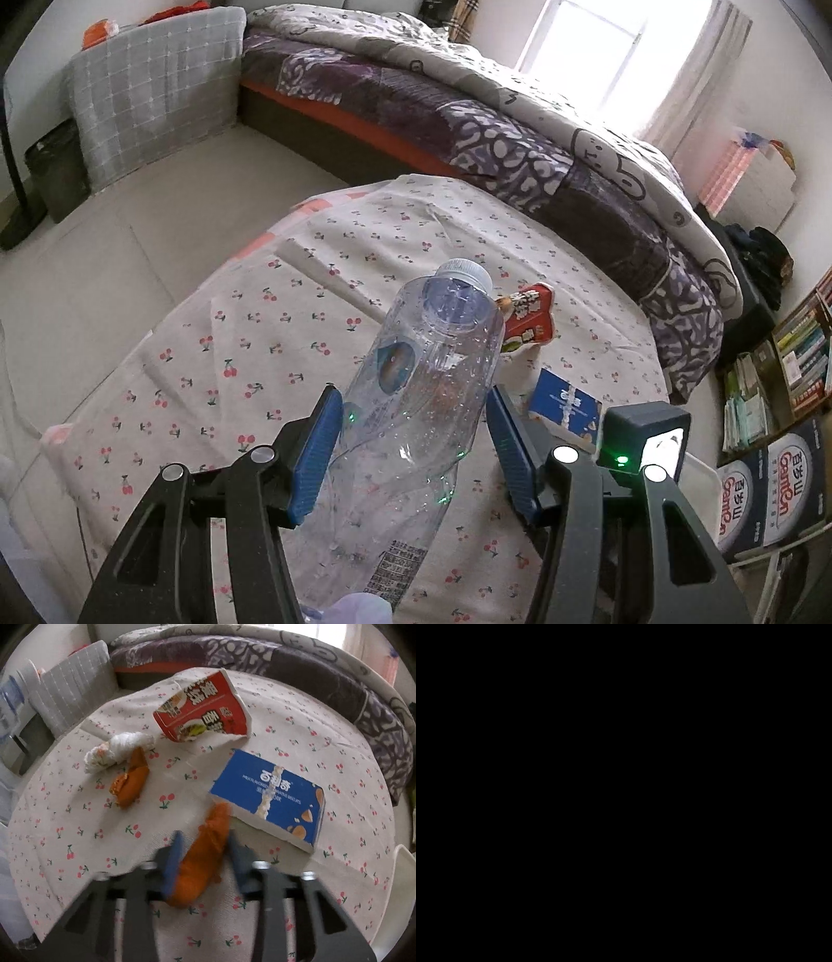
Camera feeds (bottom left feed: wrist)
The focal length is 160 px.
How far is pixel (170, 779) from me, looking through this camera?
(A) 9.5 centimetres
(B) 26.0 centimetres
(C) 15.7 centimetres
C
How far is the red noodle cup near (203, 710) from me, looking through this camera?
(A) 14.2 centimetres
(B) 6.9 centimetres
A
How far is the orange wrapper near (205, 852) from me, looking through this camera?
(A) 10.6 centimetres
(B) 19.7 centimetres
A
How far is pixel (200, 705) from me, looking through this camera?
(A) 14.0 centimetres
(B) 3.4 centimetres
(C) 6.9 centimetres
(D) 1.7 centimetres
A
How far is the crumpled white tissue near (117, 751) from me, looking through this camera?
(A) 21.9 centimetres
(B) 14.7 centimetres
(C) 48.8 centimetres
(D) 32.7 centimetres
B
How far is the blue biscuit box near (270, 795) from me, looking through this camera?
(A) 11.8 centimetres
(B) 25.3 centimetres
A
